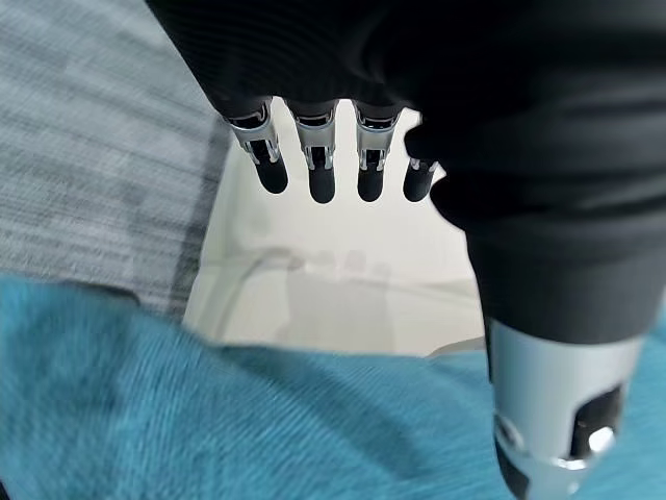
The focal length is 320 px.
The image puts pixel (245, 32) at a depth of 0.069 m.
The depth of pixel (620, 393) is 0.067 m.
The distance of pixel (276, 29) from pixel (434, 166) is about 0.122 m.
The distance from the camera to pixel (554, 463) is 0.076 m.
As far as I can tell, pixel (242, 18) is 0.066 m from the camera.
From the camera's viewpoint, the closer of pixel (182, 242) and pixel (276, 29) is pixel (276, 29).
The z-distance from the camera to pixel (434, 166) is 0.171 m.
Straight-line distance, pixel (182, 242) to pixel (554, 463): 0.828 m.
